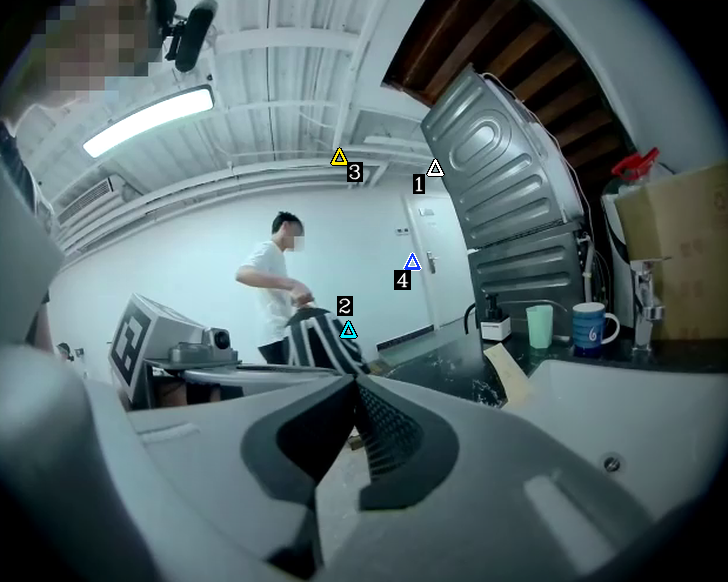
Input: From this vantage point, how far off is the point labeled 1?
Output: The depth of the point labeled 1 is 7.2 feet.
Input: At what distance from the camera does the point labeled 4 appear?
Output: The point labeled 4 appears at a camera distance of 7.8 feet.
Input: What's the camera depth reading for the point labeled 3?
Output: The point labeled 3 is at a depth of 5.7 feet.
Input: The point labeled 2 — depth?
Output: Along the camera's viewing axis, the point labeled 2 is 6.7 feet out.
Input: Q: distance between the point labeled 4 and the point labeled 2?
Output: From the point labeled 4 to the point labeled 2 it is 4.1 feet.
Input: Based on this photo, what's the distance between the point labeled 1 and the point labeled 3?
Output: The actual distance between the point labeled 1 and the point labeled 3 is close to 4.7 feet.
